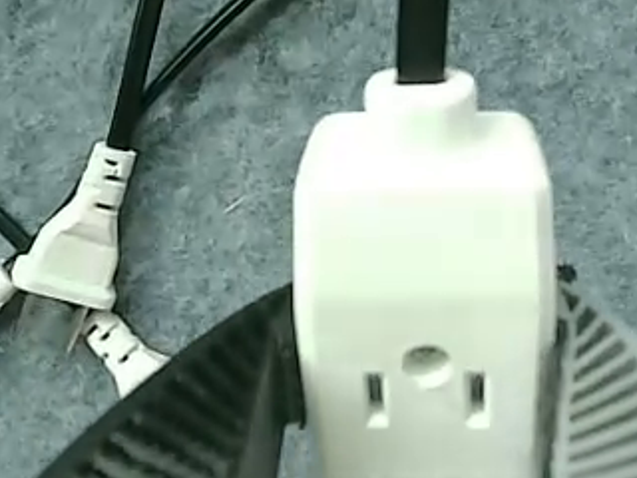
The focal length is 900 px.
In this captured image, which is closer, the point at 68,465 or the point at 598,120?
the point at 68,465

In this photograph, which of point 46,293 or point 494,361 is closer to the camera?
point 494,361

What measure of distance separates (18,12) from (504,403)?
0.166m

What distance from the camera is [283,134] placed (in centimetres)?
21.9

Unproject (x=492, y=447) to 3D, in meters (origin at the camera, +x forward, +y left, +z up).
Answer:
(0.115, -0.022, -0.026)

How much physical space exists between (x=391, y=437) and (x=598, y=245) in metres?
0.113

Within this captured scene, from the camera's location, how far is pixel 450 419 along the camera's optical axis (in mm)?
115

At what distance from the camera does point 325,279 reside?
111 millimetres

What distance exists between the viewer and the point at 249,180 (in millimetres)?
223

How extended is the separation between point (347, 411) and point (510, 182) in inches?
1.43

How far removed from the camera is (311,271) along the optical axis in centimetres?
11.2

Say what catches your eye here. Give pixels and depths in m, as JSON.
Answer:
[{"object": "white outlet socket block", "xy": [423, 275], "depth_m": 0.109}]

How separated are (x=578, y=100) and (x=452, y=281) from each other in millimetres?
115

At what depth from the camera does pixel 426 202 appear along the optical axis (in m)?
0.107

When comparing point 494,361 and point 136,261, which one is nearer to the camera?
point 494,361

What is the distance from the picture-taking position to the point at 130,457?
9.5 centimetres

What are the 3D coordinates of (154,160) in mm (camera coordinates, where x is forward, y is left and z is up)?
(226, 41, 20)

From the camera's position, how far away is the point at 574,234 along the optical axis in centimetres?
21.2
